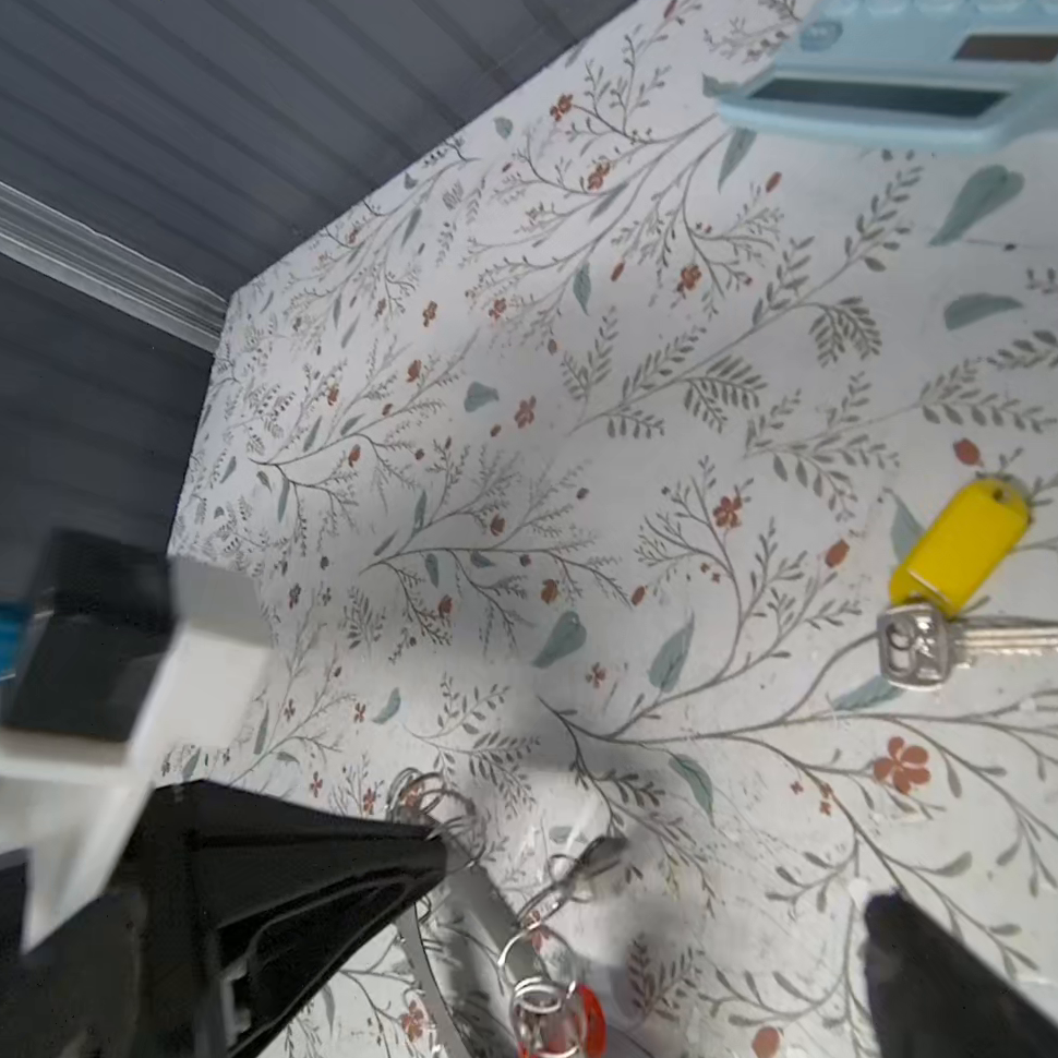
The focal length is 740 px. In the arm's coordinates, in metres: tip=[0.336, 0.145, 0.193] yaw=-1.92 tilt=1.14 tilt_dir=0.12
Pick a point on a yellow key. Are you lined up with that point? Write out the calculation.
Yellow key: at (961, 550)
Going straight down, the gripper lands at: (939, 925)
Offset right in the image ≈ 0.034 m
Offset up in the image ≈ 0.097 m
Image right, in the arm's axes = (cos(yaw), sin(yaw)) = (cos(-1.92), sin(-1.92)) = (-0.342, -0.940)
Image up, in the arm's axes = (-sin(yaw), cos(yaw)) = (0.940, -0.342)
Move = offset right × image right + offset up × image up = 0.034 × (-0.342, -0.940) + 0.097 × (0.940, -0.342) = (0.080, -0.065) m
New position = tip + move = (0.336, 0.145) + (0.080, -0.065) = (0.416, 0.080) m
Distance to move = √(0.080² + (-0.065)²) = 0.103 m
Lined up (within 0.02 m)? 0.103 ≥ 0.02, so no
